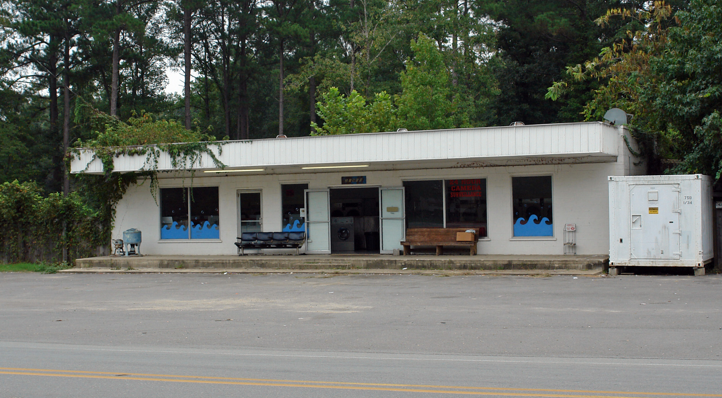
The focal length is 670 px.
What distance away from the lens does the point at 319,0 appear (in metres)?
48.1

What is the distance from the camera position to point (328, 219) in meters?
21.9

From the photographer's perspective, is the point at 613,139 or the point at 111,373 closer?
the point at 111,373

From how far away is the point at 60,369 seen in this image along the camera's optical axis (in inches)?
312

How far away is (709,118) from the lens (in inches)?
653

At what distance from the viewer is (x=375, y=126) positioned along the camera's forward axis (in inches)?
1344

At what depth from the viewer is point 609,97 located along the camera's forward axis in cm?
2805

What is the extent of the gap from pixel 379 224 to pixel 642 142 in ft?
27.7

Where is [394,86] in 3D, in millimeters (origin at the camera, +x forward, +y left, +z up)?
(45841, -2293, 7683)

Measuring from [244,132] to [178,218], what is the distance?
29649 millimetres

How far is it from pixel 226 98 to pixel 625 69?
106 ft

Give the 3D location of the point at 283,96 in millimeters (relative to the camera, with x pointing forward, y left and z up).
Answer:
(49331, 5685, 7485)

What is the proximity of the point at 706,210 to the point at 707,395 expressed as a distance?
1179 cm

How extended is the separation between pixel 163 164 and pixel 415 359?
50.5 feet

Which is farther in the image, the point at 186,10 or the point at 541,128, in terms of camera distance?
the point at 186,10

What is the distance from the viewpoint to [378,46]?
41.5m

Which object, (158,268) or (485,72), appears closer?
(158,268)

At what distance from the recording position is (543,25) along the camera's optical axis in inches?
1627

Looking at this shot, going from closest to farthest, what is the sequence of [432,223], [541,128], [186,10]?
[541,128] → [432,223] → [186,10]

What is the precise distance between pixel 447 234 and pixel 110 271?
1057cm

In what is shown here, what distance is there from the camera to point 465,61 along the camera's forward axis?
44226mm

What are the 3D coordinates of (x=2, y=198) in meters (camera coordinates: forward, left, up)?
(24.35, 12.87, 0.02)

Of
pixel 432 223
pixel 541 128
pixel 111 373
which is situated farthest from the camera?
pixel 432 223
